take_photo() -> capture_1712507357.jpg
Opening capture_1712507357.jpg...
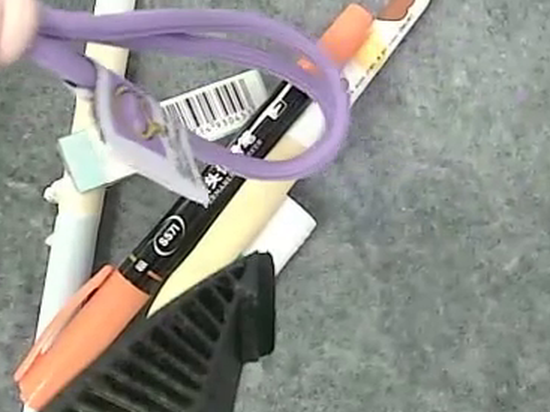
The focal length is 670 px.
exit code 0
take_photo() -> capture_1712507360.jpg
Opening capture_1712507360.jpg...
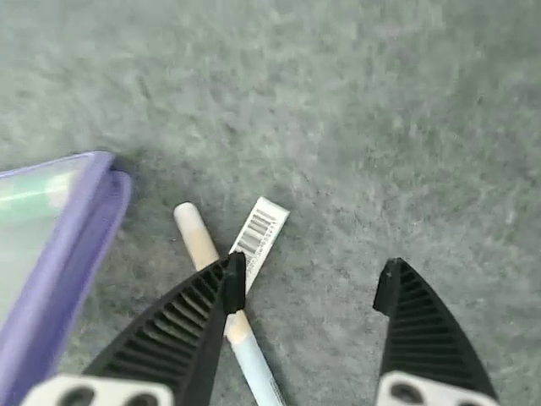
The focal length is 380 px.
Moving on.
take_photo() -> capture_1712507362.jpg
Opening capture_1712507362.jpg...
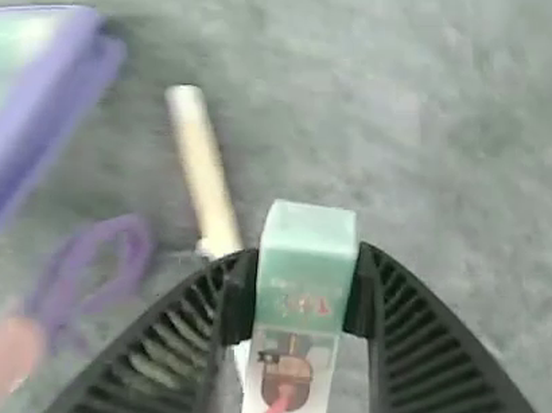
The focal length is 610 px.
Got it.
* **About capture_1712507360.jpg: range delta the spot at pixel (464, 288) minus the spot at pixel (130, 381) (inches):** 3.8
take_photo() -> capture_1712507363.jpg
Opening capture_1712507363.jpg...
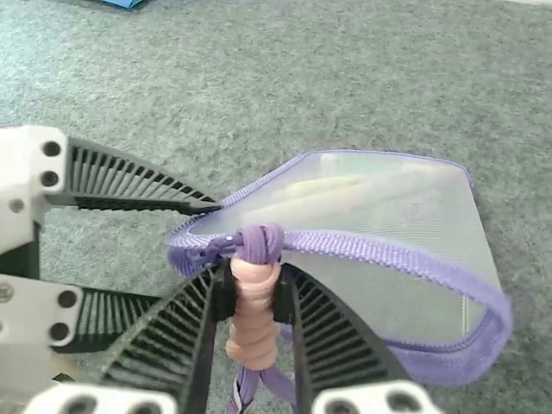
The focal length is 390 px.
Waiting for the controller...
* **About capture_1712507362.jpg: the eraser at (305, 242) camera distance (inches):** 4.8
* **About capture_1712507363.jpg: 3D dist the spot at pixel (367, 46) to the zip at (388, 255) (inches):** 13.5
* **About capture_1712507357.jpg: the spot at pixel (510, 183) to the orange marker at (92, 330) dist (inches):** 5.3
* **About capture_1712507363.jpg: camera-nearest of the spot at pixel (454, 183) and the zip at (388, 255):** zip at (388, 255)
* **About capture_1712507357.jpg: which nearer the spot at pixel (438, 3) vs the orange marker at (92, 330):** orange marker at (92, 330)
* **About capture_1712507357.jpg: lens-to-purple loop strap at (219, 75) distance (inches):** 8.4
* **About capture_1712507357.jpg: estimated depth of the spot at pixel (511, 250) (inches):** 8.5
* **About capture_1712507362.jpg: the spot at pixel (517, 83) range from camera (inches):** 8.9
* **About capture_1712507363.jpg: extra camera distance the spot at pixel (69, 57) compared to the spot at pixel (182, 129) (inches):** 3.7
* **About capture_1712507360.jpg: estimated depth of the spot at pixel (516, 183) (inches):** 6.5
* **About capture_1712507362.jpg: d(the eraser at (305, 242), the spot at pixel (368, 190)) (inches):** 4.8
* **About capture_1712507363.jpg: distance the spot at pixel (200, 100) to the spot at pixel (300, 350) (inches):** 13.6
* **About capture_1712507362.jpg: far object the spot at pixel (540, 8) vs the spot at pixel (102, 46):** spot at pixel (102, 46)
